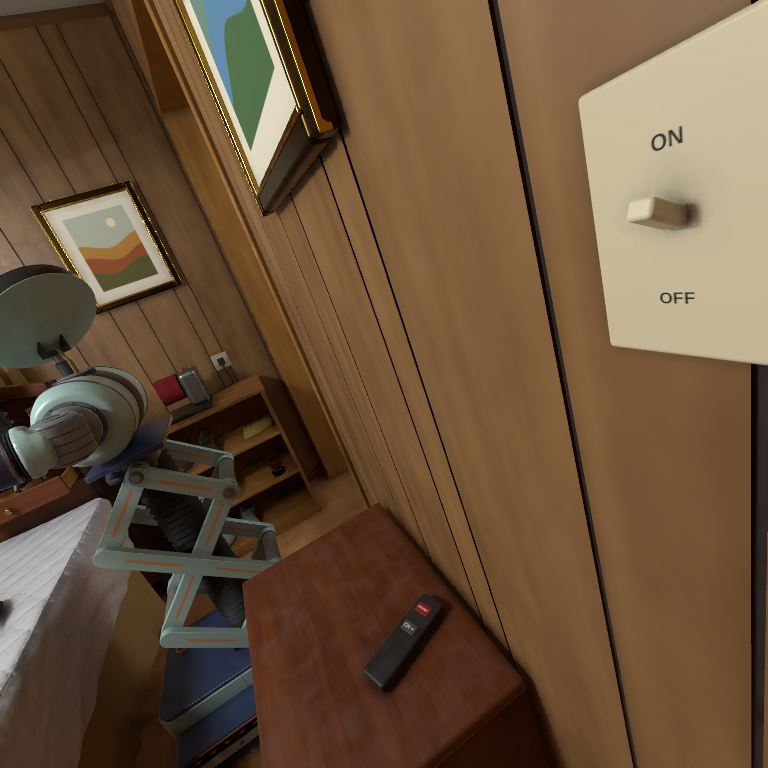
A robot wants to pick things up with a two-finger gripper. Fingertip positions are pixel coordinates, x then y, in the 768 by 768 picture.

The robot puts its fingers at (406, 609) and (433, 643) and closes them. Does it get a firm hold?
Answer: Yes

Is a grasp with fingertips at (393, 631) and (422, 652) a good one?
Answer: Yes

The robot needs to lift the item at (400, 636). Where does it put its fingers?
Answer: [[387, 632], [423, 658]]

